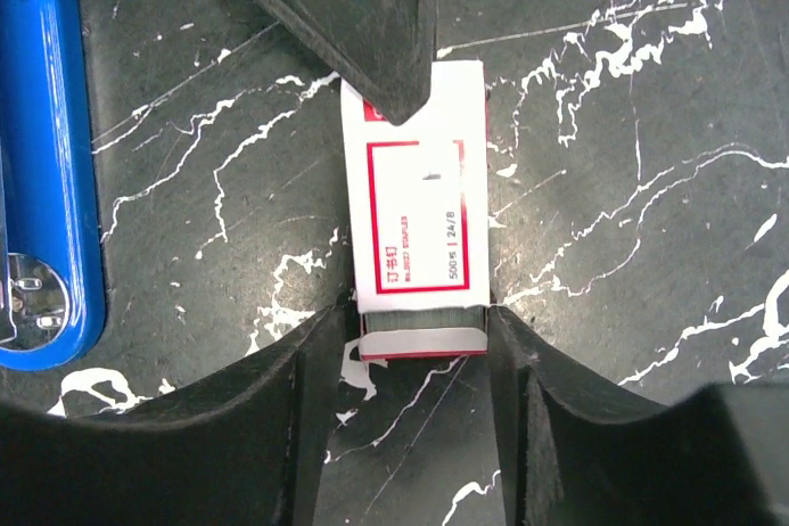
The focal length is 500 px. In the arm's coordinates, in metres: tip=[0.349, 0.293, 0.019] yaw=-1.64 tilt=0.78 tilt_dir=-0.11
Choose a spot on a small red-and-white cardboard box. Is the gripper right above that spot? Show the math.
Small red-and-white cardboard box: at (416, 161)
Spot straight below the gripper: (413, 316)
Offset right in the image ≈ 0.001 m
Offset up in the image ≈ 0.045 m
Image right, in the arm's axes = (cos(yaw), sin(yaw)) = (cos(-1.64), sin(-1.64)) = (-0.069, -0.998)
Image up, in the arm's axes = (-sin(yaw), cos(yaw)) = (0.998, -0.069)
Move = offset right * image right + offset up * image up = 0.001 * (-0.069, -0.998) + 0.045 * (0.998, -0.069) = (0.045, -0.004) m
New position = tip + move = (0.349, 0.293) + (0.045, -0.004) = (0.394, 0.289) m
Length of the move = sqrt(0.045^2 + (-0.004)^2) = 0.045 m
Lined up (within 0.02 m)? 0.045 >= 0.02, so no
